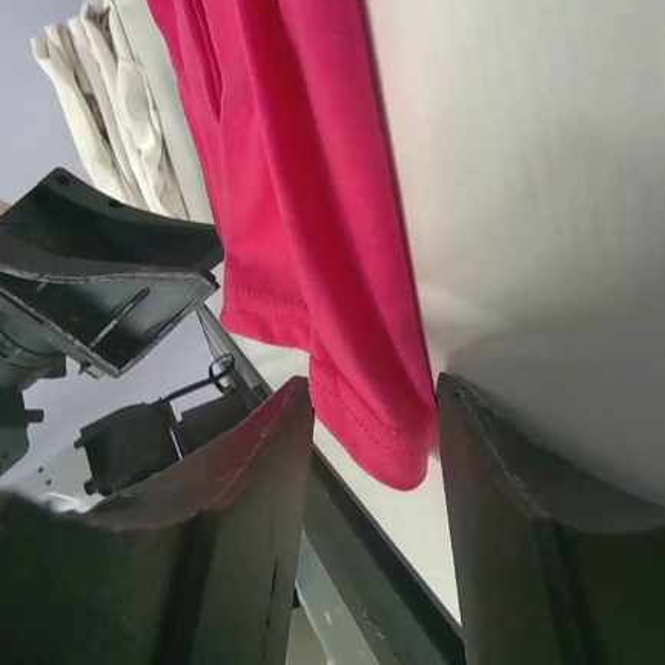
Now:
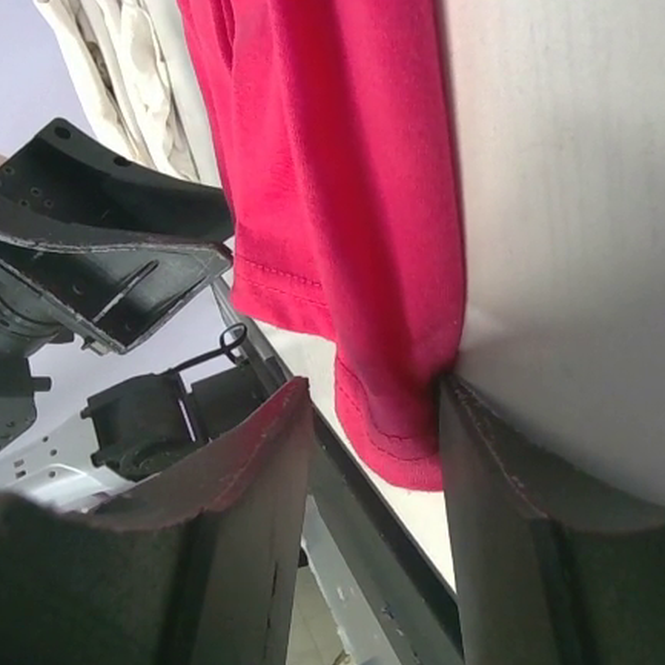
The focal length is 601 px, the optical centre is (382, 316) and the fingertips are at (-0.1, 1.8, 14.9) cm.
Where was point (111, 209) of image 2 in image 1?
[107, 245]
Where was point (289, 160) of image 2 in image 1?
[271, 193]
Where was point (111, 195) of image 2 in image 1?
[107, 233]
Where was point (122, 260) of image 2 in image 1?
[117, 289]
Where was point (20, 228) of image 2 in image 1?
[26, 262]
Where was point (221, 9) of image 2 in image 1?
[211, 70]
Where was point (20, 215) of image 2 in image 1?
[25, 252]
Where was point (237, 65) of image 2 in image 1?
[224, 116]
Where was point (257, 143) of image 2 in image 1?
[241, 181]
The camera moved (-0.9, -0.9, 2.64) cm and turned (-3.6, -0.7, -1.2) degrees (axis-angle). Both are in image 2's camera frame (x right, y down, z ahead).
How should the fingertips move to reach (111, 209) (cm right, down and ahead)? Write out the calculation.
Same point in image 1: (107, 245)
Lens distortion: small
Without the rotation = (107, 245) rotated by (3.6, 0.7, 1.2) degrees = (115, 201)
Shift in y = 201 - 209 = -8 px, too small to triangulate
Estimated depth ≈ 31.8 cm
Right of the camera ≈ -14.5 cm
Down from the camera ≈ -5.7 cm
Offset = (right, down, depth) - fingertips = (-14.5, -5.7, 31.8) - (-0.1, 1.8, 14.9) = (-14.4, -7.5, 16.9) cm
Between the fingers? no
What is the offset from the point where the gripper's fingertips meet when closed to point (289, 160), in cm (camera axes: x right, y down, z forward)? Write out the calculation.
Same point in image 1: (271, 193)
Lens distortion: small
Without the rotation = (271, 193) rotated by (3.6, 0.7, 1.2) degrees = (280, 151)
Shift in x = 280 - 289 = -9 px, too small to triangulate
Estimated depth ≈ 17.0 cm
Right of the camera = (x - centre x) × depth / focal length = (289 - 382) × 17.0 / 601 = -2.6 cm
Down from the camera = (y - centre y) × depth / focal length = (160 - 316) × 17.0 / 601 = -4.4 cm
Offset = (right, down, depth) - fingertips = (-2.6, -4.4, 17.0) - (-0.1, 1.8, 14.9) = (-2.5, -6.2, 2.1) cm
Between the fingers? no
